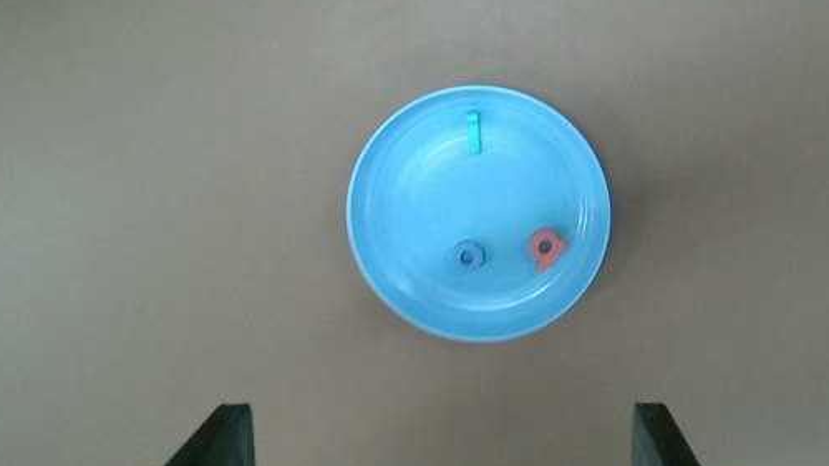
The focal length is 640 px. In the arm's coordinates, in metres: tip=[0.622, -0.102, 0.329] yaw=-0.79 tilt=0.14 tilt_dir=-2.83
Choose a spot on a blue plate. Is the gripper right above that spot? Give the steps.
Blue plate: pixel (415, 218)
Where the gripper would land: (499, 164)
Gap right in the image ≈ -0.066 m
Gap up in the image ≈ -0.041 m
Image right, in the arm's axes = (cos(yaw), sin(yaw)) = (cos(-0.79), sin(-0.79)) = (0.704, -0.710)
Image up, in the arm's axes = (-sin(yaw), cos(yaw)) = (0.710, 0.704)
Move = gap right · image right + gap up · image up = -0.066 · (0.704, -0.710) + (-0.041) · (0.710, 0.704) = (-0.076, 0.018) m
New position = tip + move = (0.622, -0.102) + (-0.076, 0.018) = (0.546, -0.084) m
Distance to move = √((-0.076)² + 0.018²) = 0.078 m
Lined up (within 0.02 m)? 0.078 ≥ 0.02, so no
